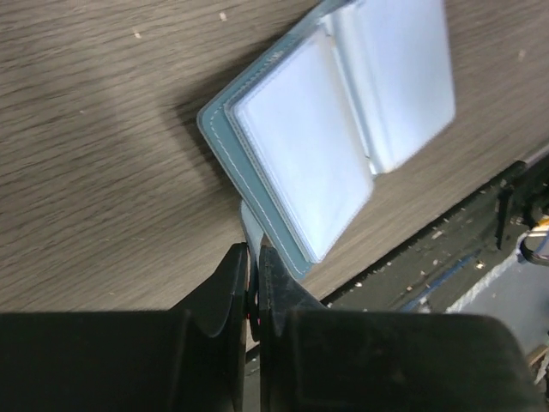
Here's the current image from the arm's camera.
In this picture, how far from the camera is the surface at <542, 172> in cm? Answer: Around 36.1 cm
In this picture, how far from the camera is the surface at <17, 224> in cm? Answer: Around 12.3 cm
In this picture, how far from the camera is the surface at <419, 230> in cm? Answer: Around 28.4 cm
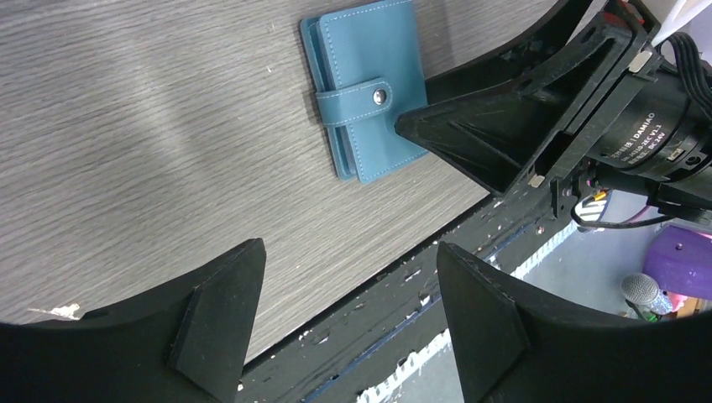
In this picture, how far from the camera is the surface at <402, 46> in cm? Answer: Around 23.0 cm
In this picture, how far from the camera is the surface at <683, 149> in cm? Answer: Around 18.9 cm
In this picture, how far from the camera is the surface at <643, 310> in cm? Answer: Around 67.9 cm
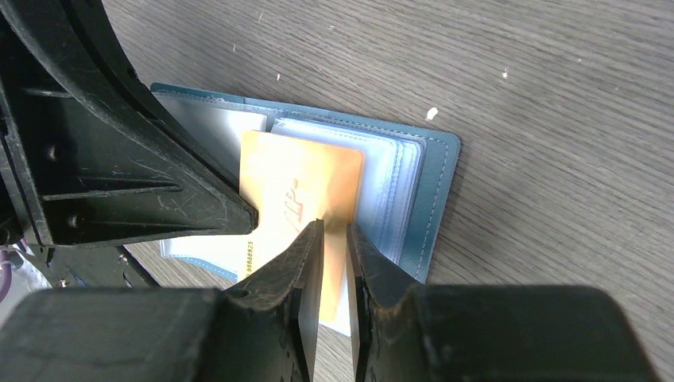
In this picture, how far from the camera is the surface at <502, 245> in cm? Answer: Around 13.2 cm
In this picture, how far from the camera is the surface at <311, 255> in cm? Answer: Around 11.5 cm
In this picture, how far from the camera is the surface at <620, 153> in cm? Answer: Around 11.1 cm
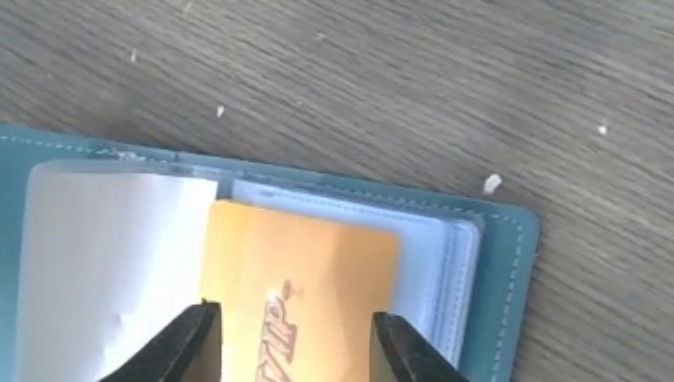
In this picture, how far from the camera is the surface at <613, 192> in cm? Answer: Around 19.3 cm
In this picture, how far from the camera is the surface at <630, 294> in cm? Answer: Around 19.2 cm
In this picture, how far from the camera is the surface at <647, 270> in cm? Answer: Around 19.1 cm
